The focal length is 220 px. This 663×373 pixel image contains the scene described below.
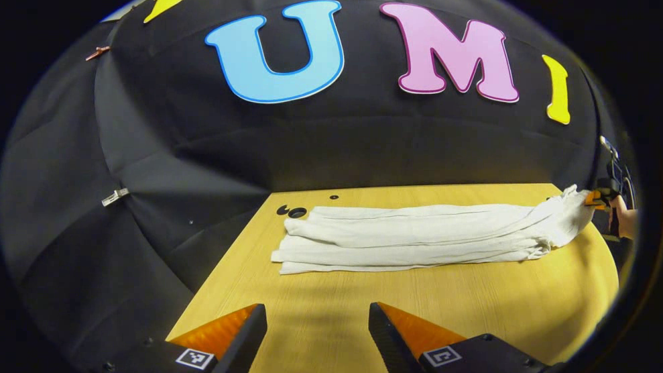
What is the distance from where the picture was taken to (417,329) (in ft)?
0.31

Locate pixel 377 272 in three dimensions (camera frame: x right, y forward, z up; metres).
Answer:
(0.088, 0.365, -0.180)

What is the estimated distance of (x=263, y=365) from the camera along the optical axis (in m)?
0.19

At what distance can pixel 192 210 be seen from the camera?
642mm

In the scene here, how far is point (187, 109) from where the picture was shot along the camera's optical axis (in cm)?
48.3

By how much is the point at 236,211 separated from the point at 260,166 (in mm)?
238

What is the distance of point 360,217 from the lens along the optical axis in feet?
1.77

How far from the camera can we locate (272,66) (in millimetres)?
411

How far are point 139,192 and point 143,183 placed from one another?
39 millimetres

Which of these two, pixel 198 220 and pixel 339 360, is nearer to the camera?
pixel 339 360

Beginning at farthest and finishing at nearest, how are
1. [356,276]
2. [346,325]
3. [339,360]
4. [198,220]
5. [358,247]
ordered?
[198,220], [358,247], [356,276], [346,325], [339,360]

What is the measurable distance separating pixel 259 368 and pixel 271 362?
2.2 centimetres

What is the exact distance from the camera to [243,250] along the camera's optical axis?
1.555 feet

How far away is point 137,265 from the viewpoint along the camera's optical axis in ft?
1.48

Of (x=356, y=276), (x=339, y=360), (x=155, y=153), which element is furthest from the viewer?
(x=155, y=153)

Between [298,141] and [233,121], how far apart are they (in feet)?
0.63

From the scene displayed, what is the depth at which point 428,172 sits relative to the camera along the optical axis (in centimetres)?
58.9

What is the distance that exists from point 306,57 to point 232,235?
0.72 m

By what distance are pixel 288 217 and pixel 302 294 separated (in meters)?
0.30

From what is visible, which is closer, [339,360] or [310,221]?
[339,360]

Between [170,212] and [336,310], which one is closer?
[336,310]

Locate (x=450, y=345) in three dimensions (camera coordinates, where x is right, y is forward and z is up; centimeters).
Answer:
(6.1, 6.4, -8.4)

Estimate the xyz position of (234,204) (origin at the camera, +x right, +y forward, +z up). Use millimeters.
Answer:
(-345, 710, -66)
